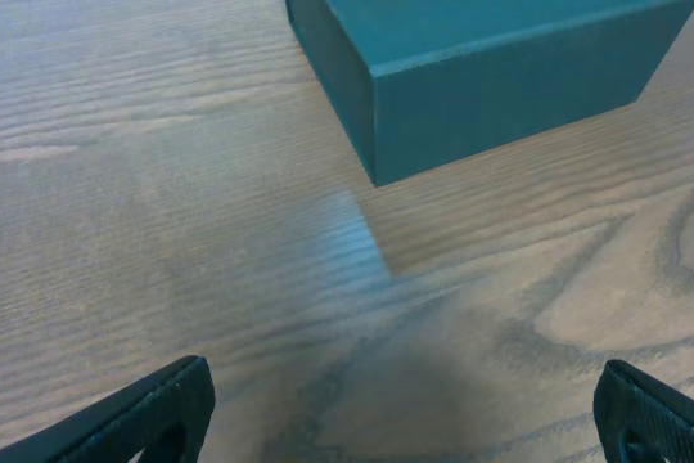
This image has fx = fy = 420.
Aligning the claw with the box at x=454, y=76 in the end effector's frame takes 1 inch right and 2 inches up.
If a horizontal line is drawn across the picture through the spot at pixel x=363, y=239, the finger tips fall below it.
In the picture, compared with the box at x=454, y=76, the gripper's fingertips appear lower.
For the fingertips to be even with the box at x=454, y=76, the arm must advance 6 inches.
